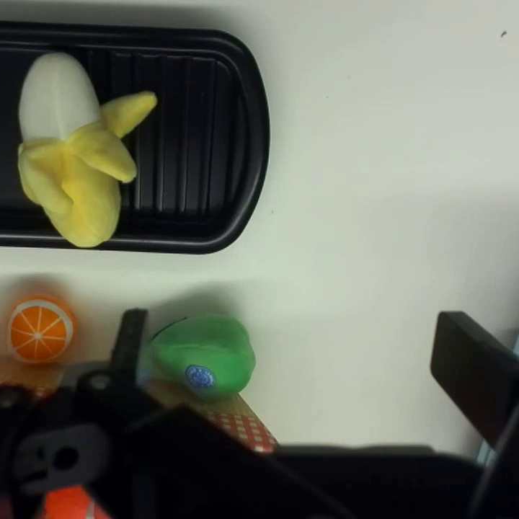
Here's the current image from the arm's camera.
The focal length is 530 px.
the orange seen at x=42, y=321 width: 50 mm
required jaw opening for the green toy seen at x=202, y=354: 80 mm
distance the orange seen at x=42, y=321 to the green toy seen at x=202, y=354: 124 mm
